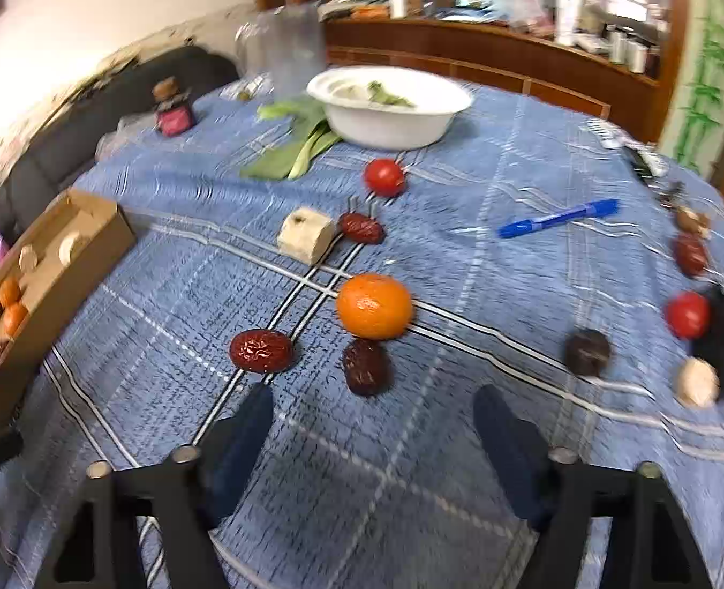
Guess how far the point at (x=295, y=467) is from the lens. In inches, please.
4.9 in.

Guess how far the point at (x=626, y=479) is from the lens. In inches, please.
2.0 in.

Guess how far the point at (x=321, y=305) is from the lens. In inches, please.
7.0 in.

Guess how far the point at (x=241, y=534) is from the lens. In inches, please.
4.2 in.

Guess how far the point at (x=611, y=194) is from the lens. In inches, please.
8.9 in.

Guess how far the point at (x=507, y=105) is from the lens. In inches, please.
13.6 in.

